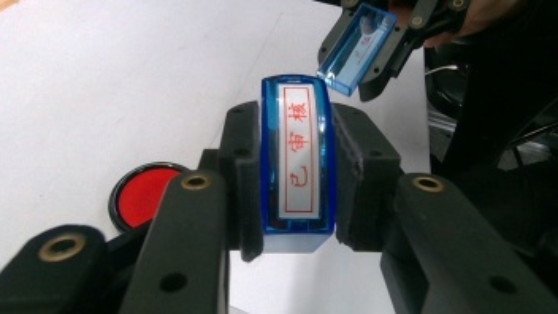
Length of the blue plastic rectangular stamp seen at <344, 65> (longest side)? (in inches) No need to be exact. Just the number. 2
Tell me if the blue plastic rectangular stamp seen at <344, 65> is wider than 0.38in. yes
